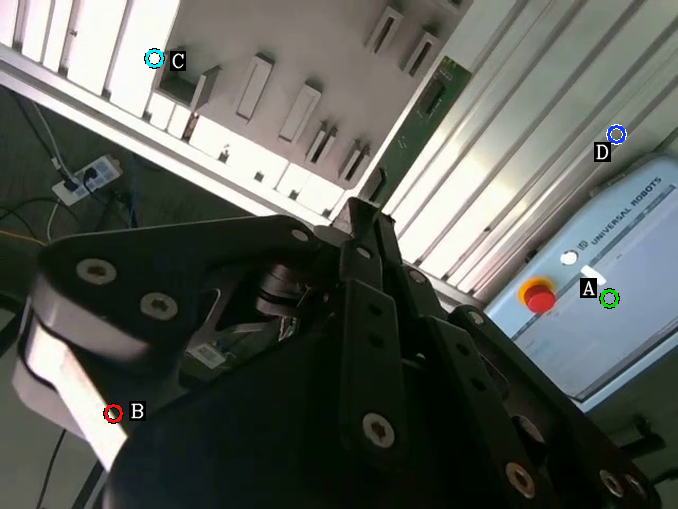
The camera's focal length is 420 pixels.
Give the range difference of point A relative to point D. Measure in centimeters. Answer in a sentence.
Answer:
Along the depth axis, point A lies beyond point D by 5.9 cm.
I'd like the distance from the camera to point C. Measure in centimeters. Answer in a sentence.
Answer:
Point C sits 37.1 cm from the camera.
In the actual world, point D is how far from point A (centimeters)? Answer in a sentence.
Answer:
distance from point D to point A is roughly 17.6 cm
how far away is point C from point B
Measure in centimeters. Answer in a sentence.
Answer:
The Euclidean distance from point B to point C measures 38.8 cm.
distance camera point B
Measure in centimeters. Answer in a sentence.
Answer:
The estimated depth of point B from the camera is 6.3 cm.
